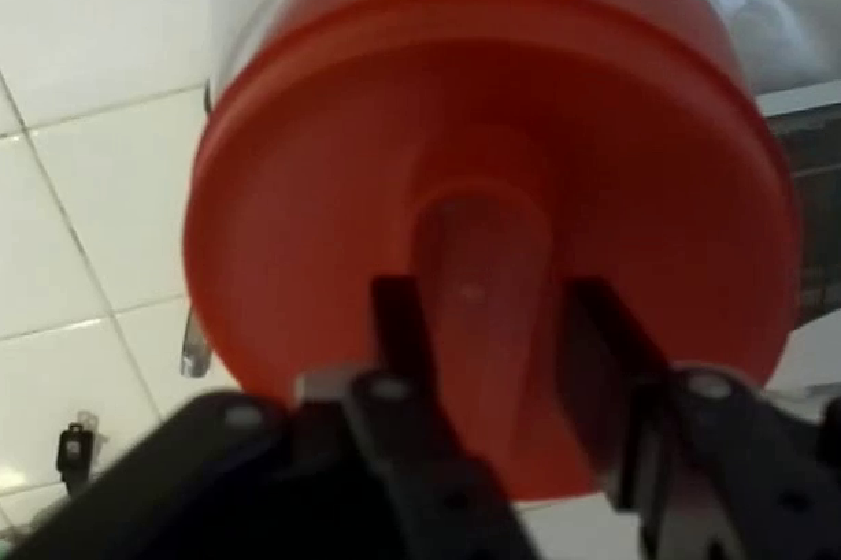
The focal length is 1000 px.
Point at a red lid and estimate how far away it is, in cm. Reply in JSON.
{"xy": [485, 133], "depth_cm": 16.2}
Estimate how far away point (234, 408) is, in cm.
11.9
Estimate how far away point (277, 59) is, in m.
0.169
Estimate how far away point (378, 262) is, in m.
0.180
